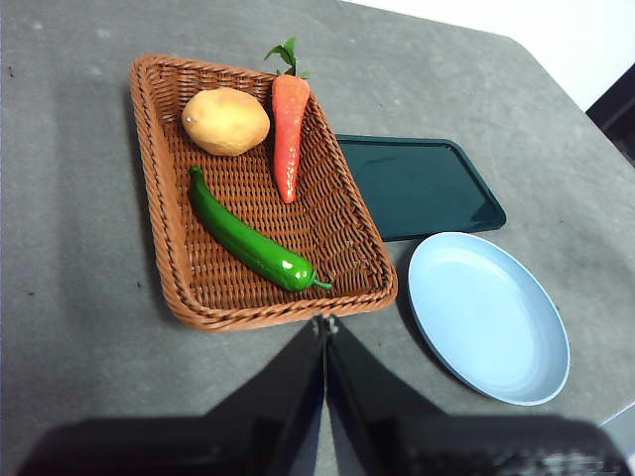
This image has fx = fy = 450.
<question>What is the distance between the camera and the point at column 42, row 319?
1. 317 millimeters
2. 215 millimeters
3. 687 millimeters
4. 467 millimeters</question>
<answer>1</answer>
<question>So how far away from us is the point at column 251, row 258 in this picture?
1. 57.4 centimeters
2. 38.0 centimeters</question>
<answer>2</answer>
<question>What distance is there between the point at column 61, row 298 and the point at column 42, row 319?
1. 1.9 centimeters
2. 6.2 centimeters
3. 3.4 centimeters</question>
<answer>1</answer>
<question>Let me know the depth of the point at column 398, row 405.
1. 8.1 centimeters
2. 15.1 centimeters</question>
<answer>1</answer>
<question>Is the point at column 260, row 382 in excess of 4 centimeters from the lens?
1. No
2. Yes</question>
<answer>2</answer>
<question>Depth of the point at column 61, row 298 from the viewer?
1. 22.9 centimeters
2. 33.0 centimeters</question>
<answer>2</answer>
